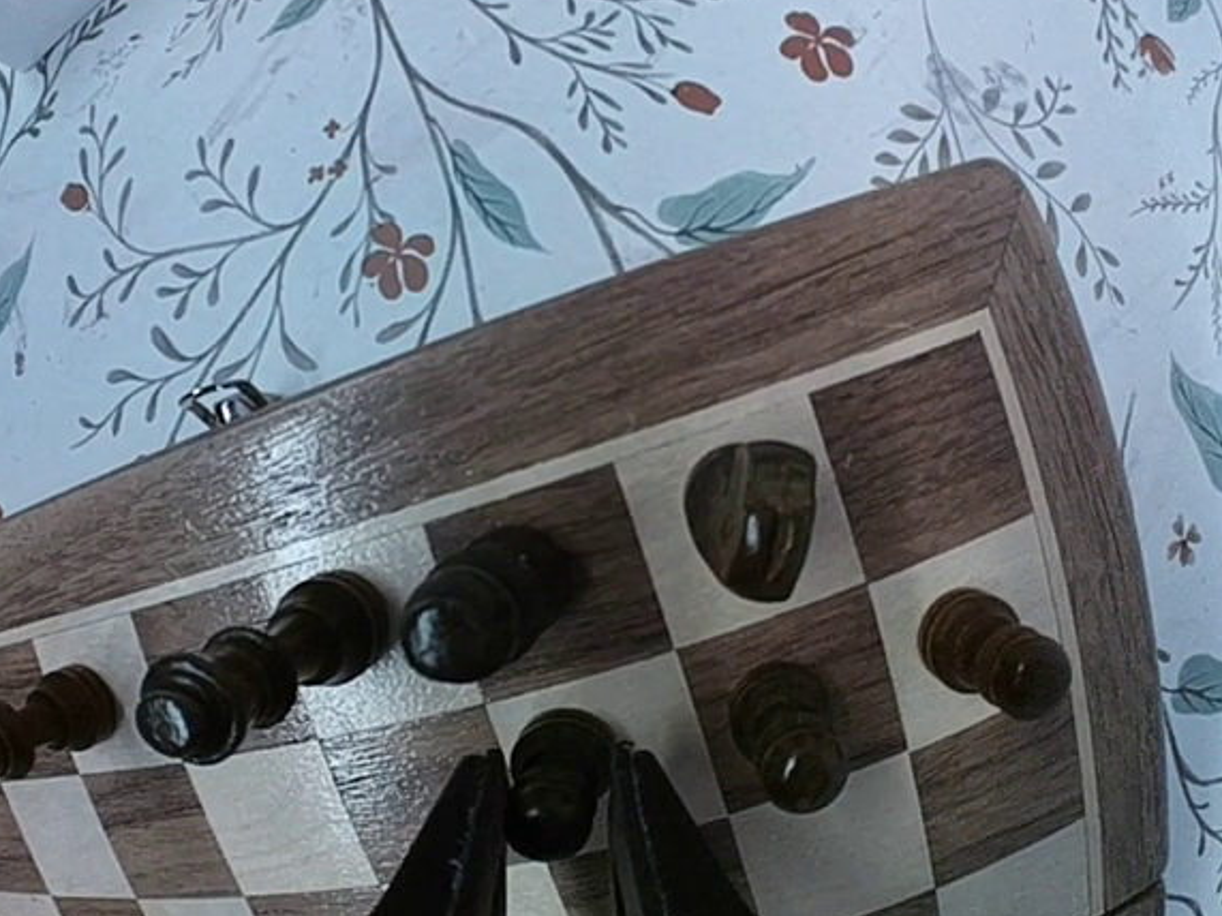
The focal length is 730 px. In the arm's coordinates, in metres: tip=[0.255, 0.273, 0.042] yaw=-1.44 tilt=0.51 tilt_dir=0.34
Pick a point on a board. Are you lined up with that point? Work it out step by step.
Board: at (891, 332)
Going straight down, the gripper lands at: (576, 698)
Offset right in the image ≈ 0.052 m
Offset up in the image ≈ 0.063 m
Image right, in the arm's axes = (cos(yaw), sin(yaw)) = (cos(-1.44), sin(-1.44)) = (0.130, -0.991)
Image up, in the arm's axes = (-sin(yaw), cos(yaw)) = (0.991, 0.130)
Move = offset right × image right + offset up × image up = 0.052 × (0.130, -0.991) + 0.063 × (0.991, 0.130) = (0.069, -0.043) m
New position = tip + move = (0.255, 0.273) + (0.069, -0.043) = (0.324, 0.230) m
Length of the move = √(0.069² + (-0.043)²) = 0.081 m
Lined up (within 0.02 m)? 0.081 ≥ 0.02, so no
